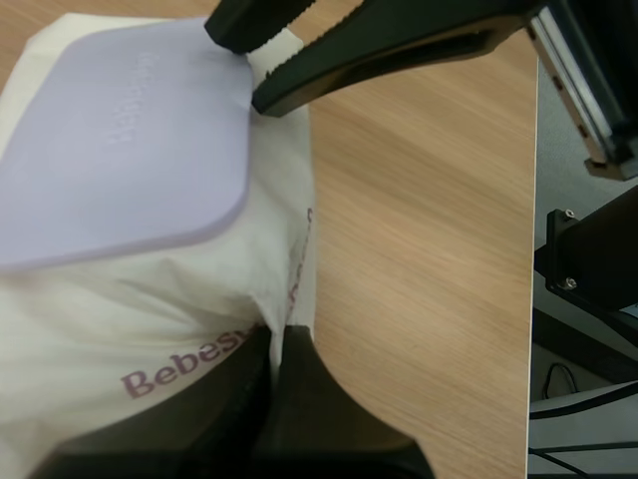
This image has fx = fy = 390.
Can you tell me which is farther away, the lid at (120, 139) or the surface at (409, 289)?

the surface at (409, 289)

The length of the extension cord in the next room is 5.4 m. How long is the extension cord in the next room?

The extension cord in the next room is 5.4 m long.

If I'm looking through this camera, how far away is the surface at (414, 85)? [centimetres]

around 34.0 centimetres

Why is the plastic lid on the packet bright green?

It isn't green; it's pale purple.

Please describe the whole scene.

A white packet of what look like wipes, with a pale purple plastic lid, lies on a wood-grain tabletop. Black gripper jaws reach in from the top and bottom of the view, close to the packet. Past the table's edge there are dark metal parts and black cables against a grey background.

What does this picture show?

It shows black robot gripper jaws beside a white packet with a light purple lid on a wooden-looking table.

